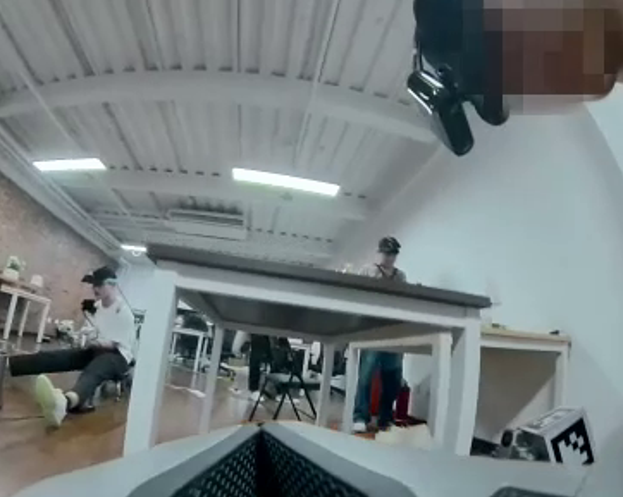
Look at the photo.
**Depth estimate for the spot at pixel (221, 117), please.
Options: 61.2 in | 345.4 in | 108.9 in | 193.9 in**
108.9 in

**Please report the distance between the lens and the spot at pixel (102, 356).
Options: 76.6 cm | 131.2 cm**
131.2 cm

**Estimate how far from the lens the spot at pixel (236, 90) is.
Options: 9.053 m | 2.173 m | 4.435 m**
2.173 m

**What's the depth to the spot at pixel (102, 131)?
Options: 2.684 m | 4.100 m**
2.684 m

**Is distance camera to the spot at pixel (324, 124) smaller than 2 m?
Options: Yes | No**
No

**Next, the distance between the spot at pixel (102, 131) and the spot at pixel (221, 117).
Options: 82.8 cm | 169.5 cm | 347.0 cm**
169.5 cm

